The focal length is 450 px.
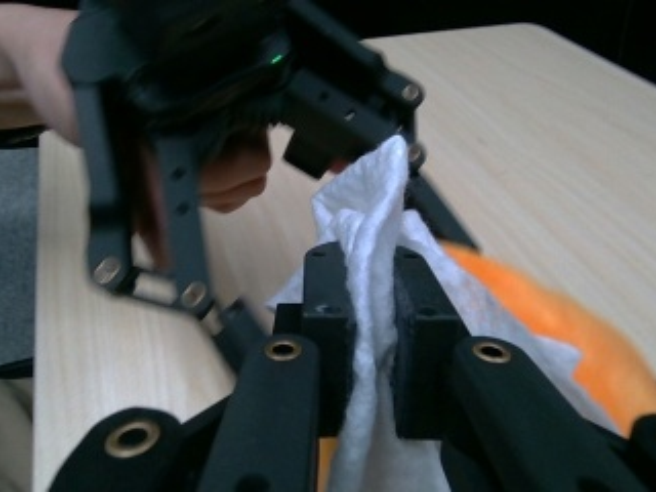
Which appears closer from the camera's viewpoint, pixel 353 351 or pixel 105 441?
pixel 105 441

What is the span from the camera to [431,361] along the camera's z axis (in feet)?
0.240

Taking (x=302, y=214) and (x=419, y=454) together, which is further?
(x=302, y=214)

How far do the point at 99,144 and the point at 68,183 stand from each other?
0.224m

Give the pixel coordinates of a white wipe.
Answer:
[363, 224]

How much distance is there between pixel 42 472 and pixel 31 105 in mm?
159

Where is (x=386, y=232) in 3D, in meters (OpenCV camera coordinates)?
(0.012, -0.003, 0.096)

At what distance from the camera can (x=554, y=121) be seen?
414 millimetres

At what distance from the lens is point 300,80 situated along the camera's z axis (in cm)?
14.1

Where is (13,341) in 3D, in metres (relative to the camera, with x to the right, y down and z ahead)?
(-0.657, 0.199, 0.906)

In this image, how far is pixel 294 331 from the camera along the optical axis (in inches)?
3.38

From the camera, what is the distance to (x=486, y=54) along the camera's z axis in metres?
0.515

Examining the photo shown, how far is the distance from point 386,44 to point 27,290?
37.57 inches

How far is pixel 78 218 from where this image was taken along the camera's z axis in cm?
28.1

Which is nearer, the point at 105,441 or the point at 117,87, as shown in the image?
the point at 105,441

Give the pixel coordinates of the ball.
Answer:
(558, 316)

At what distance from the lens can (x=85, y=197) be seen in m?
0.294

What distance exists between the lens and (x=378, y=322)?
87 mm

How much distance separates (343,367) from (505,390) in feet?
0.087
